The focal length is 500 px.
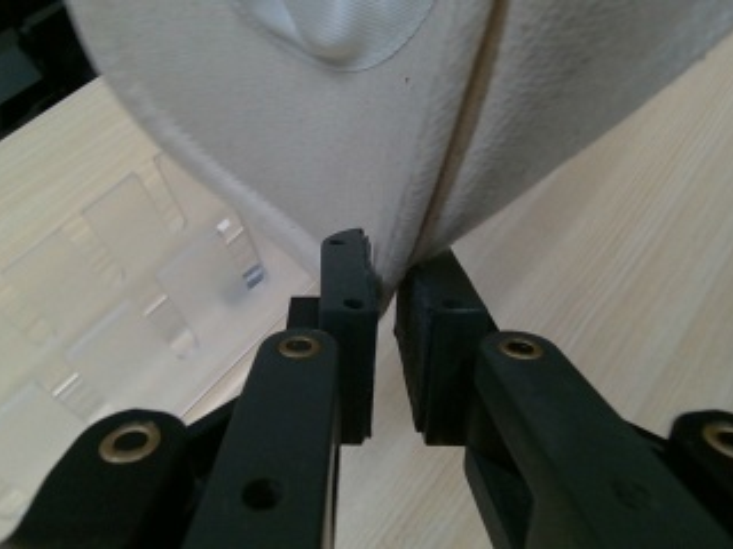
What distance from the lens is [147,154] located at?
0.348m

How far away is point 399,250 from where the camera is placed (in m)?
0.097

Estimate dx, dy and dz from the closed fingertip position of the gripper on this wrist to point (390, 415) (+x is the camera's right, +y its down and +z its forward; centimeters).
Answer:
(0.4, 5.4, 8.5)

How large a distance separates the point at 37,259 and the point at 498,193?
193 mm

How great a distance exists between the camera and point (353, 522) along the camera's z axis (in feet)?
0.574

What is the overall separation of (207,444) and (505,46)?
0.070m

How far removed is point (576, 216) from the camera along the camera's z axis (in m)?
0.239

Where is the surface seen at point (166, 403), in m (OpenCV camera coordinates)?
(-0.082, 0.053, 0.199)

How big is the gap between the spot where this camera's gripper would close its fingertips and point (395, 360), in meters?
0.105

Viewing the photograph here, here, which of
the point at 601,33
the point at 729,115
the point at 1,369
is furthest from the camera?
the point at 729,115

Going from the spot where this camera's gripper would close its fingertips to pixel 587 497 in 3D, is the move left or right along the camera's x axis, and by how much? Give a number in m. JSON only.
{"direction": "right", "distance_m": 0.016}

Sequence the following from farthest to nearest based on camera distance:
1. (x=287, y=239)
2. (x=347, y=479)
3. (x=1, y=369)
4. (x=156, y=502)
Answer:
(x=1, y=369) → (x=347, y=479) → (x=287, y=239) → (x=156, y=502)

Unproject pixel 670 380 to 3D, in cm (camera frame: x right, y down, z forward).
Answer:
(11.0, 3.9, 18.4)

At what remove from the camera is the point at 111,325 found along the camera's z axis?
16.4cm

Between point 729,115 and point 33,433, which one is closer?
point 33,433

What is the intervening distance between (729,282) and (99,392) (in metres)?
0.245

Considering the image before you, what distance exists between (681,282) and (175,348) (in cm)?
20.5

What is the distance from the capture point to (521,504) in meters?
0.070

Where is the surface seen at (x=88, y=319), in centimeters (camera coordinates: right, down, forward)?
(-13.1, 2.1, 22.8)

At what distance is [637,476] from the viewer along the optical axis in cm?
5.3

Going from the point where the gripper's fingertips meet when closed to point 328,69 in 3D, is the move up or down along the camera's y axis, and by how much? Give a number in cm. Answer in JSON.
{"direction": "up", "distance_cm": 5.3}

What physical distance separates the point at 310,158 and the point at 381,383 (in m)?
0.103

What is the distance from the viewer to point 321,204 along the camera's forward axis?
0.478 ft

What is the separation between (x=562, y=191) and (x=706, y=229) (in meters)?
0.063

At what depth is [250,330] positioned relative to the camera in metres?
0.220

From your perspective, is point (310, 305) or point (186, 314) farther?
point (186, 314)

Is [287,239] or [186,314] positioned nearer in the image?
[287,239]
